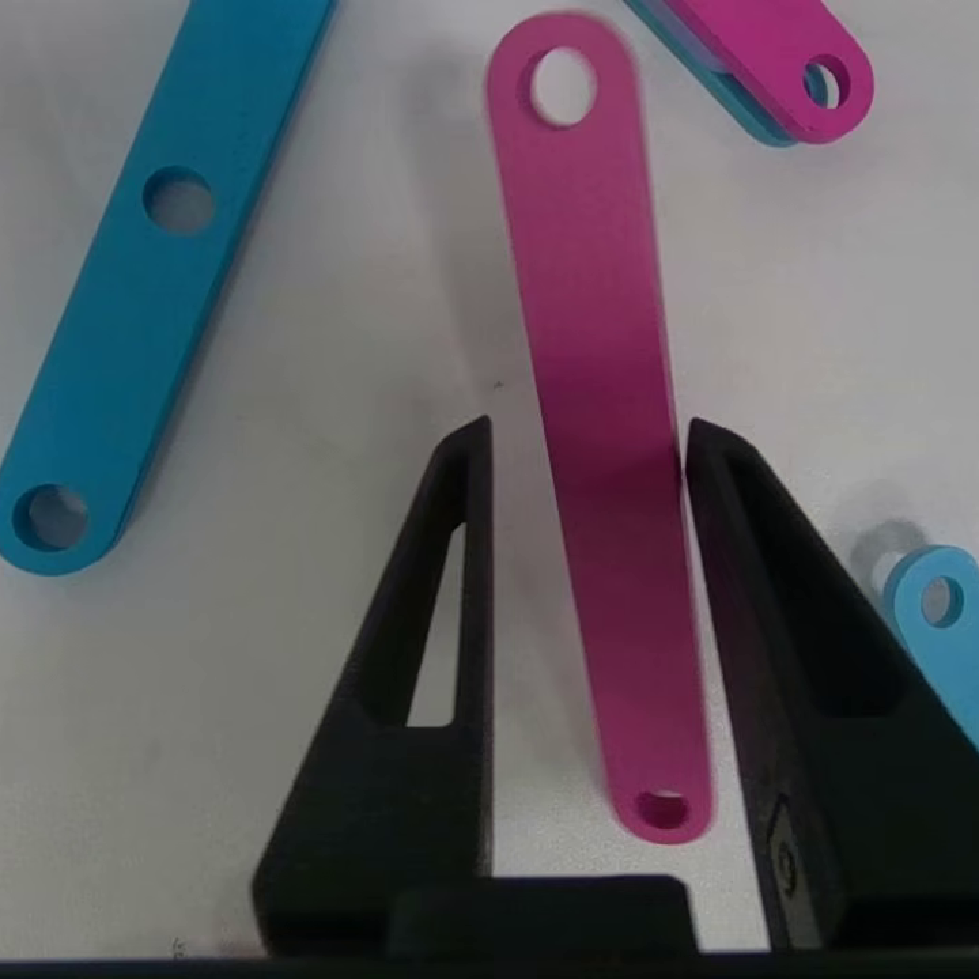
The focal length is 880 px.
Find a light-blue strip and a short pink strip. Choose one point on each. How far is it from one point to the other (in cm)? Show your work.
Light-blue strip: pixel (131, 286), depth ≈ 12.8 cm
Short pink strip: pixel (605, 408), depth ≈ 11.6 cm
Difference in the image plane ≈ 7.1 cm
Depth difference = 12.8 - 11.6 = 1.2 cm
Straight-line distance = √(difference in the image plane² + depth difference²) = √(7.1² + 1.2²) = 7.2 cm
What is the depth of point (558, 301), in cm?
11.1
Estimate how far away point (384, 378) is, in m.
0.145
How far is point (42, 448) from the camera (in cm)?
12.6
